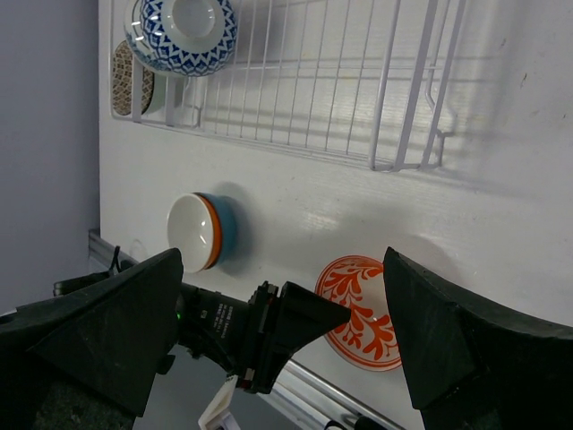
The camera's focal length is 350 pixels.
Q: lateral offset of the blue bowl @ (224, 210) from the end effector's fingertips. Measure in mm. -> The left-right offset of the blue bowl @ (224, 210) with respect to the end effector is 98 mm to the left.
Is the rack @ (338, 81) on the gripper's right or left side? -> The rack @ (338, 81) lies to the gripper's right.
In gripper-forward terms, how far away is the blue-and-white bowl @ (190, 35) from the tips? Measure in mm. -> In the gripper's forward direction, the gap from the tips to the blue-and-white bowl @ (190, 35) measures 317 mm.
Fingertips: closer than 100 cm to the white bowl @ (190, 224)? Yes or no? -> yes
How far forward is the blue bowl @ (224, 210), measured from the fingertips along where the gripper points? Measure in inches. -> Only counting the approach direction, the blue bowl @ (224, 210) is forward of the fingertip plane by 9.8 in.
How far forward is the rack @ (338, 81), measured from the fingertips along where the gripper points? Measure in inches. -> Counting only the direction the gripper points, the rack @ (338, 81) is ahead of the jaw tips by 11.5 in.
